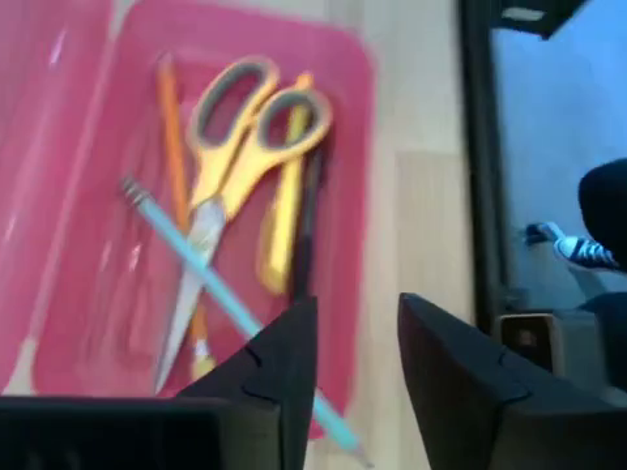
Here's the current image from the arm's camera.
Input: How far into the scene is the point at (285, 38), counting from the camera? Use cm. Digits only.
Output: 24.7
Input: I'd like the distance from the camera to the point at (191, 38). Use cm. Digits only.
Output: 24.1
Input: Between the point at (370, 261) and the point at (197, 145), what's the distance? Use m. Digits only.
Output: 0.121
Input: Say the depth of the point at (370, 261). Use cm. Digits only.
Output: 25.6
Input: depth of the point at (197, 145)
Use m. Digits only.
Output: 0.237
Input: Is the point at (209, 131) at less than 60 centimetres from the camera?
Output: Yep.
